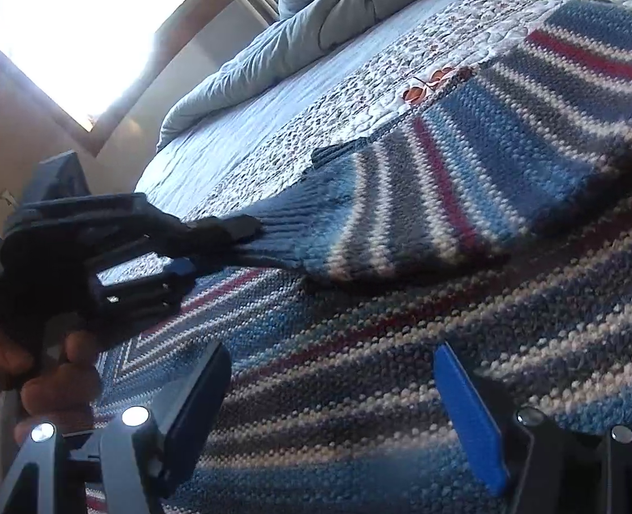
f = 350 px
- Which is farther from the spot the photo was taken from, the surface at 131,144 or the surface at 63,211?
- the surface at 131,144
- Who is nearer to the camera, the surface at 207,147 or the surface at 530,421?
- the surface at 530,421
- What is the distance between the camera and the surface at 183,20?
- 1.467 m
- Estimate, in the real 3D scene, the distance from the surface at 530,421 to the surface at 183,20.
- 2.087 m
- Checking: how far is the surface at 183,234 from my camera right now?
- 0.184 m
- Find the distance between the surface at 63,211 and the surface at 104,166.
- 2.348 m
